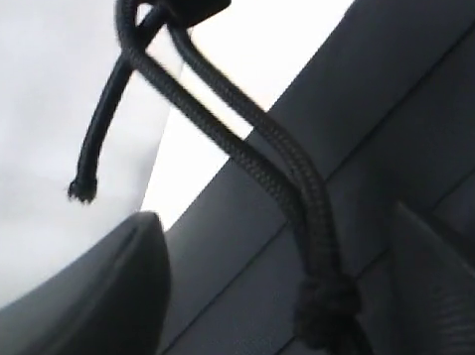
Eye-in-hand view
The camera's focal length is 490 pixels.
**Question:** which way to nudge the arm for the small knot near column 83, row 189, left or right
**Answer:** Left for the small knot near column 83, row 189.

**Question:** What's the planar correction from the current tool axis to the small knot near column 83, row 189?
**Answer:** The gripper should go 0.081 metres to the left and 0.023 metres down.

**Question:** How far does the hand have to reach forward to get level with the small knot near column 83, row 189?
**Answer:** About 0.086 metres.

